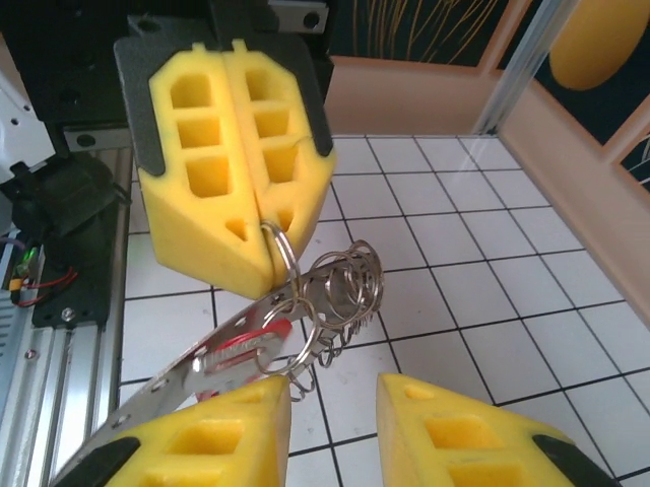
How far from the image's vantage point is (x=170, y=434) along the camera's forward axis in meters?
0.065

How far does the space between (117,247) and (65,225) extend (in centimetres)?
11.4

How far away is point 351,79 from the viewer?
735 mm

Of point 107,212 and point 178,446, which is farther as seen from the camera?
point 107,212

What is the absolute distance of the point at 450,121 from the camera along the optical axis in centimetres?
86.6

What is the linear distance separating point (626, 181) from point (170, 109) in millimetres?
753

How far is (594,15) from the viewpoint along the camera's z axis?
0.664m

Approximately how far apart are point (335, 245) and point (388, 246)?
3.14 inches

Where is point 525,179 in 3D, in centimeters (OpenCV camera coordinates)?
(38.3, -13.1, 76.1)

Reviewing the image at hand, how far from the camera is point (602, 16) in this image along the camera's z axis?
0.652 m

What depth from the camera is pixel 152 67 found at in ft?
0.327

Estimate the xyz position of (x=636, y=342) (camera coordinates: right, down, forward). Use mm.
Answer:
(438, 133, 559)

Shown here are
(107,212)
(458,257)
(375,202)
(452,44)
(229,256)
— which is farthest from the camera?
(452,44)

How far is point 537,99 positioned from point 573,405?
583 millimetres

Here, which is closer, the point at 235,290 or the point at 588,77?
the point at 235,290

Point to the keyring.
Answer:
(350, 276)

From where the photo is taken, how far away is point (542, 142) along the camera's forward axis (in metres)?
0.783

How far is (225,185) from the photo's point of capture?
0.345 feet
